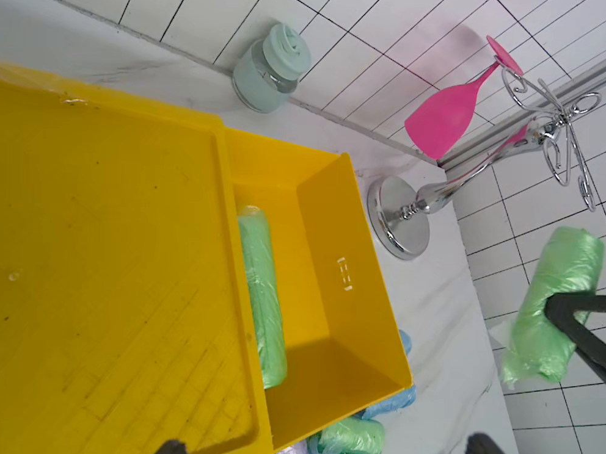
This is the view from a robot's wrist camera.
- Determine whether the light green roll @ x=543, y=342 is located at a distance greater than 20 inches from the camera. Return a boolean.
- False
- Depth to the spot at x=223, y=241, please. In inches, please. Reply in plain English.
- I'd say 8.9 inches.
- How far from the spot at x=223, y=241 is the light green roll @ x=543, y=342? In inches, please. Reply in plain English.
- Around 8.9 inches, point to point.
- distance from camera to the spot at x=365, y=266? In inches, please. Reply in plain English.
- Around 13.1 inches.
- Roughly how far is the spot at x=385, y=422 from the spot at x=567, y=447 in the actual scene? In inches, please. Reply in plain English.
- Around 16.4 inches.
